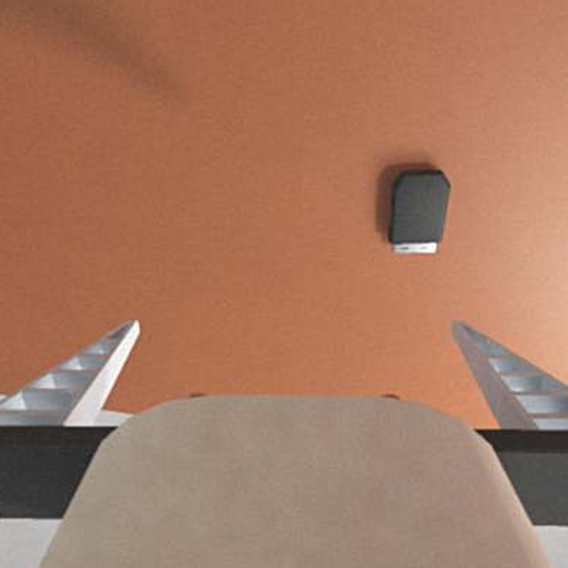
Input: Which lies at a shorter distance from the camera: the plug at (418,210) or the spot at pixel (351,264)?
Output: the plug at (418,210)
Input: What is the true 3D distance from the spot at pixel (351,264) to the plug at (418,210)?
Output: 5.0 cm
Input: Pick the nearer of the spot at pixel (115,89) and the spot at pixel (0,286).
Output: the spot at pixel (115,89)
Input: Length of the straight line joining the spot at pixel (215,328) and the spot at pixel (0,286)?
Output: 13.8 cm
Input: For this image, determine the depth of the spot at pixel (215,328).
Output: 29.6 cm
